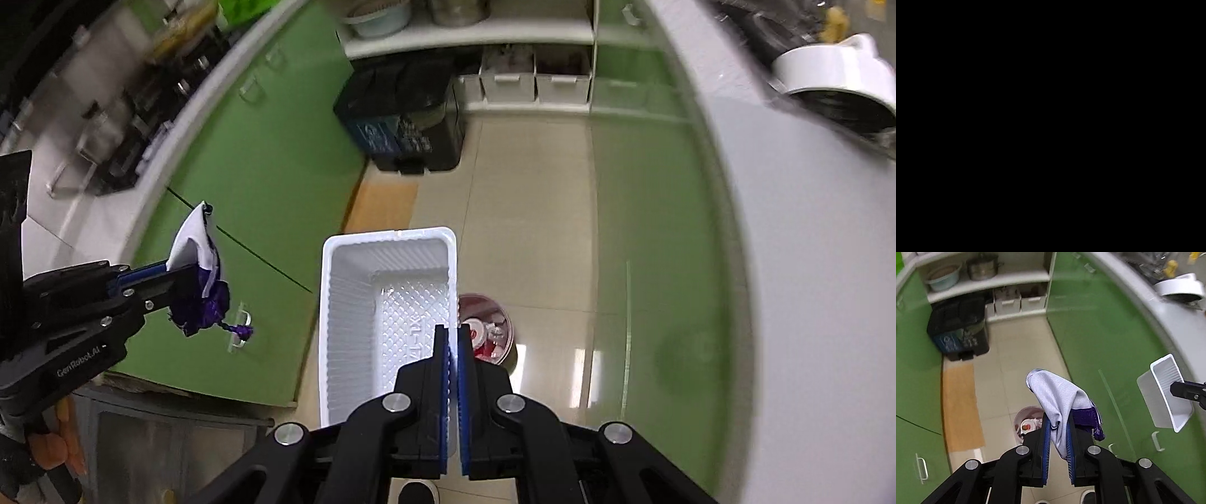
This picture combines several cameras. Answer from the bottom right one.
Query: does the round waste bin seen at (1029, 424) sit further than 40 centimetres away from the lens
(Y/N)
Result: Y
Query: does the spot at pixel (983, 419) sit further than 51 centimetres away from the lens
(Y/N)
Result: Y
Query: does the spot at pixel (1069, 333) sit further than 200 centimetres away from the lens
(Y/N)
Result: N
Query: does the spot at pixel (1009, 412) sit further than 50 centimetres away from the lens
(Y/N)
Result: Y
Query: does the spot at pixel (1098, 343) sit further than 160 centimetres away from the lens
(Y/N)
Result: N
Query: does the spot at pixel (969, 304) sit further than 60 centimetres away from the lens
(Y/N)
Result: Y
